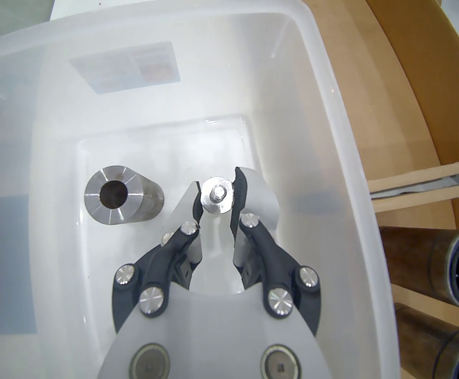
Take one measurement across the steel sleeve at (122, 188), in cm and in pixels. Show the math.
Actual size: about 3.6 cm
Edges: (121, 166), (126, 223)
Size in the image = sqrt((126 - 121)^2 + (223 - 166)^2) = 57 px
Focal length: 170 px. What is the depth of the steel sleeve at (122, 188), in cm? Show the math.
Distance from the camera = focal length * actual size / size in the image = 170 * 3.6 / 57 = 10.7 cm
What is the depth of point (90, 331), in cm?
13.4
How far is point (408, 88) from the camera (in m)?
0.195
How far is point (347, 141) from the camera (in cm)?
7.0
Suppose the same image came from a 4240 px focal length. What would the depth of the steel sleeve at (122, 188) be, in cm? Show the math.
Distance from the camera = focal length * actual size / size in the image = 4240 * 3.6 / 57 = 267.8 cm
